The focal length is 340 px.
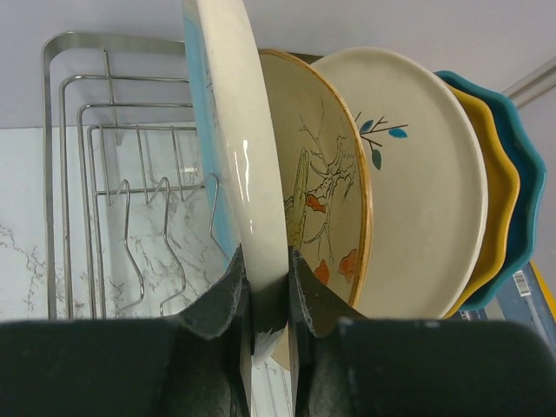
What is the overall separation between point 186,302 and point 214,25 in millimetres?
246

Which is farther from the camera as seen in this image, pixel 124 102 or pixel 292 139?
pixel 124 102

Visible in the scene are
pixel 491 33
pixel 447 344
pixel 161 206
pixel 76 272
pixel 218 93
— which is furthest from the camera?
pixel 491 33

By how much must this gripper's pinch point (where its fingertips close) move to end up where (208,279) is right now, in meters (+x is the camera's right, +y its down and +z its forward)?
(-0.060, 0.043, 0.160)

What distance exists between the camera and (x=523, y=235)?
0.211 meters

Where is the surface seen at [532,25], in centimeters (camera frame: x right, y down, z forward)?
(27.3, -19.6, 36.0)

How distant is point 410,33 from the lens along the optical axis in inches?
12.54

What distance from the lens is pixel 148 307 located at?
0.283 meters

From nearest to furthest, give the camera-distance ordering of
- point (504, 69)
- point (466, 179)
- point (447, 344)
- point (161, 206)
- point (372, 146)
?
point (447, 344) → point (466, 179) → point (372, 146) → point (161, 206) → point (504, 69)

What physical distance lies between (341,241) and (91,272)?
0.222 m

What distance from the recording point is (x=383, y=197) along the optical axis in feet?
0.694

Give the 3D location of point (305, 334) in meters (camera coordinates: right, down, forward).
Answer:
(0.005, 0.023, 0.062)

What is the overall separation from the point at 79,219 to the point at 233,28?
9.87 inches

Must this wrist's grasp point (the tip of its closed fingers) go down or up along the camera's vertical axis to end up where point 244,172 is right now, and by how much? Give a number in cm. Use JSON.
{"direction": "up", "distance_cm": 3.2}

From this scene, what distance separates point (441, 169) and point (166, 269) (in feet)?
0.760

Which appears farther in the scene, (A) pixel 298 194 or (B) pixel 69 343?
(A) pixel 298 194

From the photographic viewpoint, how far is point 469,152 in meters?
0.174

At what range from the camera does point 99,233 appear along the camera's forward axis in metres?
0.289

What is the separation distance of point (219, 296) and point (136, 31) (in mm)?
221

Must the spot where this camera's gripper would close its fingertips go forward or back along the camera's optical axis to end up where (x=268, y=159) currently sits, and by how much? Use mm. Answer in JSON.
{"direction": "back", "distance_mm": 45}

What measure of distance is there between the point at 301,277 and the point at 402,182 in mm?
123

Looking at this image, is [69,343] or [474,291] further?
[474,291]

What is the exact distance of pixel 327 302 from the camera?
8.8 cm

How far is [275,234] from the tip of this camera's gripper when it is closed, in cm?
4.3

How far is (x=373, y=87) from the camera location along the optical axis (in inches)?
8.51

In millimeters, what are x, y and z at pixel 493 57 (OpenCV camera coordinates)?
(260, -181, 402)

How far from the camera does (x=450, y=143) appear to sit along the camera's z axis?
181 mm
